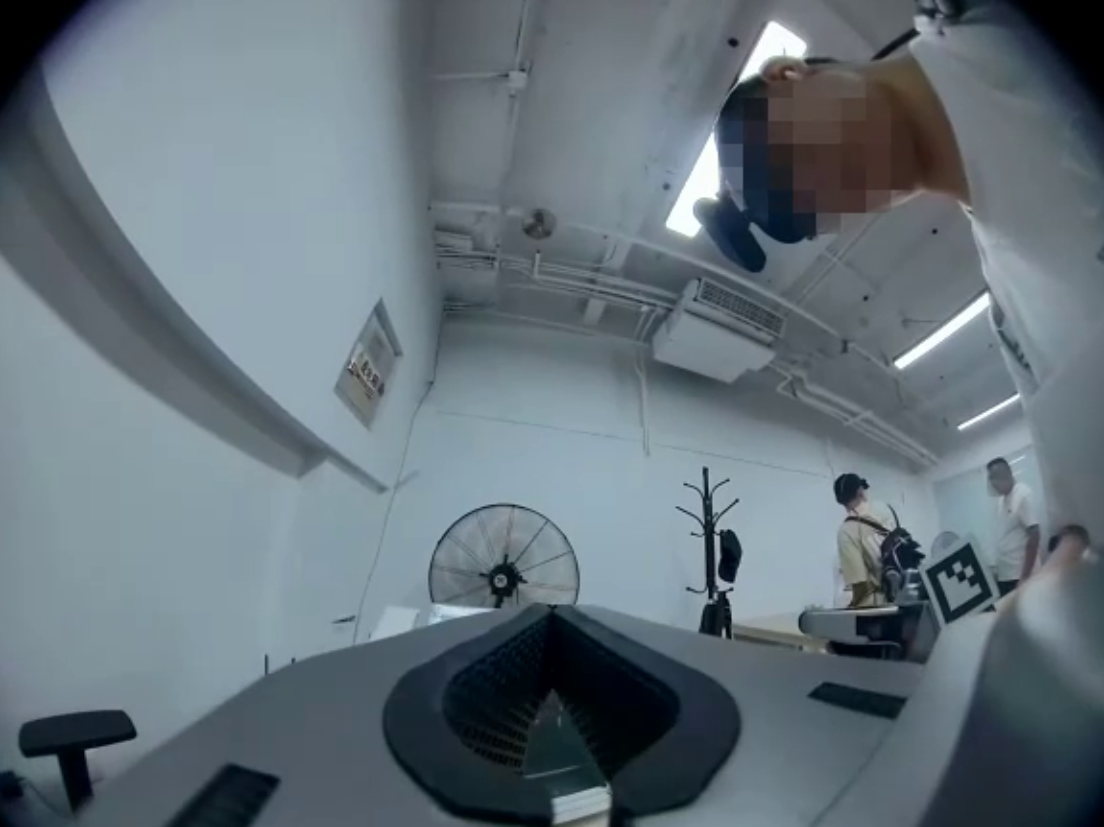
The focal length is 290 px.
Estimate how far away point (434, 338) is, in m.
2.162
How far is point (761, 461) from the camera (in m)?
2.389
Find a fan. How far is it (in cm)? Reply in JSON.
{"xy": [502, 551], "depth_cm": 144.4}
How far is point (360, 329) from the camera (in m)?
1.119
